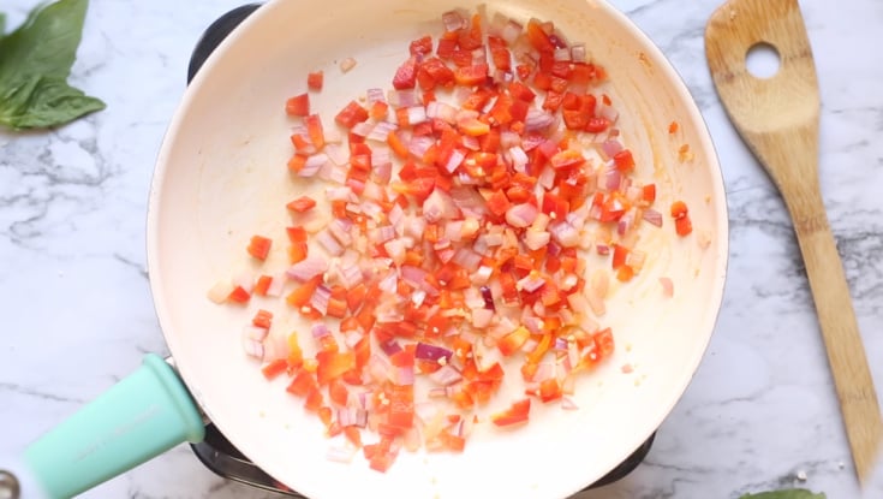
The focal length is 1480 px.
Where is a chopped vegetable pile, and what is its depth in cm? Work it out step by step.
Position in the image: (454, 242)
Edge pixels: (332, 458), (573, 43)
Apparent span = √((573 − 332)² + (458 − 43)²) = 480 px
Physical span ≈ 23.0 cm
Distance = focal length × physical span ÷ apparent span = 1480 × 23.0 ÷ 480 = 70.9 cm
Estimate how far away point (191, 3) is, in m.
0.757
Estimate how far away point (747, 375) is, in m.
0.743
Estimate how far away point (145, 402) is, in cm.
65.1
